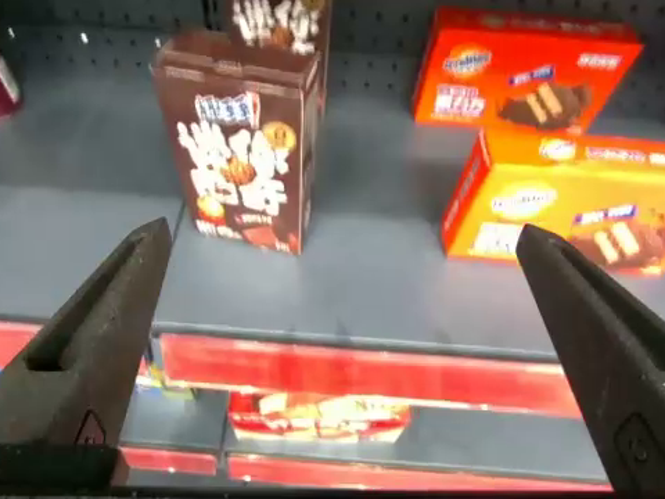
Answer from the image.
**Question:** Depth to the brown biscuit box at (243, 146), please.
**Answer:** 27.2 cm

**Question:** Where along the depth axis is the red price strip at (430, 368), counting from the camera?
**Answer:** 31.5 cm

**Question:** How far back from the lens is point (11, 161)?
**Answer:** 38.7 cm

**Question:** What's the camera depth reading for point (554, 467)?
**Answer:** 64.0 cm

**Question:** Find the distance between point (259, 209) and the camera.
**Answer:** 31.7 cm

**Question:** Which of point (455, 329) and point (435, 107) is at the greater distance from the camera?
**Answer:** point (435, 107)

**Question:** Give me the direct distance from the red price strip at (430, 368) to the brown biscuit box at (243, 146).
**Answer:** 19.3 cm

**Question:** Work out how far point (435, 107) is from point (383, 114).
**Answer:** 5.2 cm

